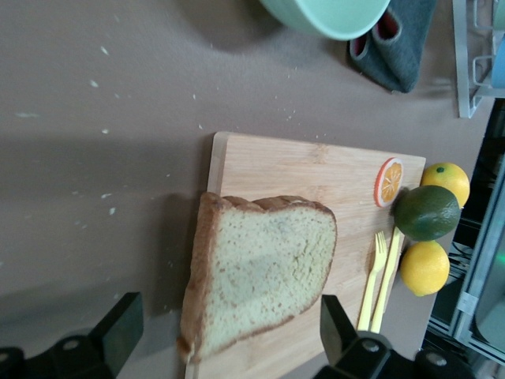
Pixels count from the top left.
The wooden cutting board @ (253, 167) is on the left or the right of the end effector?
Right
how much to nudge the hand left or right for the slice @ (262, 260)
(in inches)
Right by 0.7 inches
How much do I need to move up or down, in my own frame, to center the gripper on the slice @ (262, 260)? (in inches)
Up by 0.1 inches
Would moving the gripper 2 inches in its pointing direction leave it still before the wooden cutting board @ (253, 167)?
Yep
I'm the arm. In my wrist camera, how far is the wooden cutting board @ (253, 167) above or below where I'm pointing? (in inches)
Up by 2.7 inches
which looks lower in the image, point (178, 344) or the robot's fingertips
Point (178, 344)
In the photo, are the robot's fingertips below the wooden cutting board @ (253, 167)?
Yep
